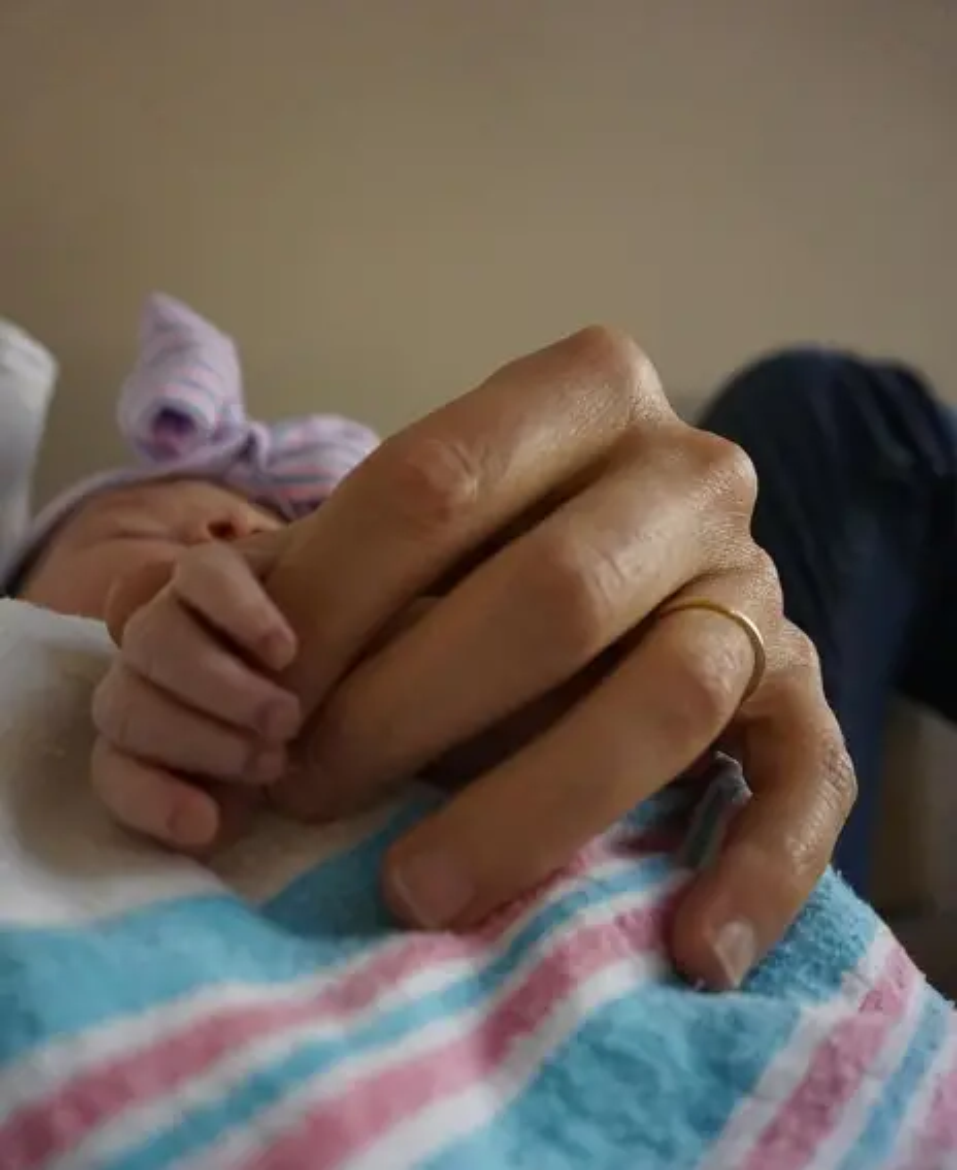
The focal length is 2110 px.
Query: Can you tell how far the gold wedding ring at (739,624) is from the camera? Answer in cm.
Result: The gold wedding ring at (739,624) sits about 33.9 centimeters away.
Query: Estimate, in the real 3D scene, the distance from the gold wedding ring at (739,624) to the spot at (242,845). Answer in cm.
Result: The distance is about 8.6 centimeters.
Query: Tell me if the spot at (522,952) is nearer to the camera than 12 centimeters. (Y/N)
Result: N.
